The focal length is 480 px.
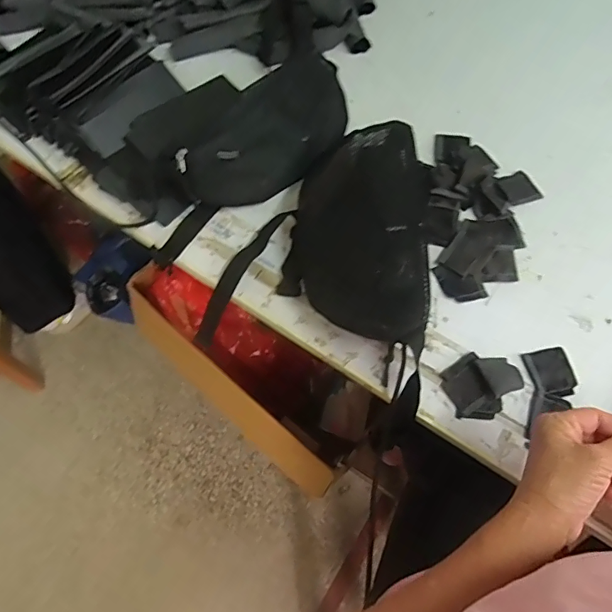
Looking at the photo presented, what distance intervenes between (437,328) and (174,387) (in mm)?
898

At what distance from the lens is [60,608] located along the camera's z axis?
105.8cm

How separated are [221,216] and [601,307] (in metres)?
0.465

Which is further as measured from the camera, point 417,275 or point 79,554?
point 79,554

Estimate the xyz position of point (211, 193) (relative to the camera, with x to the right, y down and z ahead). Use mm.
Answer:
(-113, -135, 572)

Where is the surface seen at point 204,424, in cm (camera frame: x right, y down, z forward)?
(-26.1, 30.5, 122.6)

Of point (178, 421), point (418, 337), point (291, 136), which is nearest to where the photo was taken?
point (418, 337)

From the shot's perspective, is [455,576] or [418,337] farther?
[418,337]

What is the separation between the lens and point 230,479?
1172 millimetres

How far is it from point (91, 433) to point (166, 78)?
91.0 centimetres

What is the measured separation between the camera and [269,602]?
41.99 inches

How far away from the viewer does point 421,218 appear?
590mm

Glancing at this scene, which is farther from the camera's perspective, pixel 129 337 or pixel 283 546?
pixel 129 337

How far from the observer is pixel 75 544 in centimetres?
110.4

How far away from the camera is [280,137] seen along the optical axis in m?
0.595

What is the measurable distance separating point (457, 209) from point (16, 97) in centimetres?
58.7

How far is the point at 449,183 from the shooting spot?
599mm

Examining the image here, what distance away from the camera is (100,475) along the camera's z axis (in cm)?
116.5

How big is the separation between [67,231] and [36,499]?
25.50 inches

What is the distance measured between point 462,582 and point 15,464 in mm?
1217

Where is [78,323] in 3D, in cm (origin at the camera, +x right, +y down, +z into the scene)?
(-64.6, 4.9, 135.7)

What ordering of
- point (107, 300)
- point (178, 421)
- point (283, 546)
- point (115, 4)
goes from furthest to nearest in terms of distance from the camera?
point (178, 421)
point (283, 546)
point (107, 300)
point (115, 4)

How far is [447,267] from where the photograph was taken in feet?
1.840
